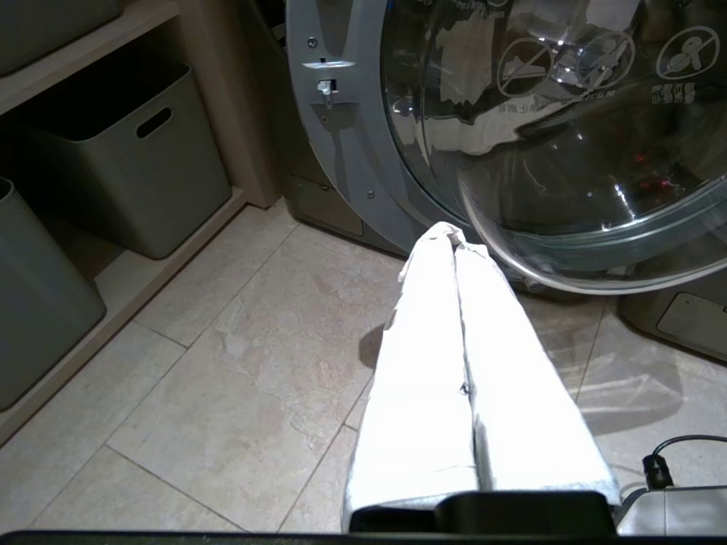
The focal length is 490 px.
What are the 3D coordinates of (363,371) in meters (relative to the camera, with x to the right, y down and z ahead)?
(0.000, 0.178, 0.892)

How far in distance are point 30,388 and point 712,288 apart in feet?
3.74

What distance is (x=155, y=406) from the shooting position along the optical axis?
0.89 m

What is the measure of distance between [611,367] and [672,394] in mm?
105

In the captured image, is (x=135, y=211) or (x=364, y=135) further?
(x=135, y=211)

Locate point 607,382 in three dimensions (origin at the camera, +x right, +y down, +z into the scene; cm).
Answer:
(42.5, 19.2, 82.1)

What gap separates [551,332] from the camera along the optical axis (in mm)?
894

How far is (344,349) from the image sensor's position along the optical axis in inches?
36.44

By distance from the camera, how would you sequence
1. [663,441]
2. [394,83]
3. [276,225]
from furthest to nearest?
1. [276,225]
2. [663,441]
3. [394,83]

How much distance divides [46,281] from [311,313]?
0.44 meters

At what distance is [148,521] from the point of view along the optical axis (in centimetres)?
76.4

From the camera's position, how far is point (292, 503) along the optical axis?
0.76 m

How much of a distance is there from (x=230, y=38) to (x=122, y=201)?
0.34 m

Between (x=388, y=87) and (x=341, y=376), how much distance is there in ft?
1.96

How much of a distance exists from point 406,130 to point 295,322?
2.013 ft

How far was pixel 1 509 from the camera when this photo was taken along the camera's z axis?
0.80m

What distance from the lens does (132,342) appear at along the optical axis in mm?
985

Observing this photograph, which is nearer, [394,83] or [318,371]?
[394,83]

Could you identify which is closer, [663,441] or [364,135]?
[364,135]

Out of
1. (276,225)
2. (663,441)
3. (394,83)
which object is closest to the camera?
(394,83)

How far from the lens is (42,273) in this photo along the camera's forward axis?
32.10 inches

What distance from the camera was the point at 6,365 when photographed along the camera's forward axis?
84.0 centimetres

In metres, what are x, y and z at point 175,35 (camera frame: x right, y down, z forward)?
(-0.331, -0.421, 0.909)
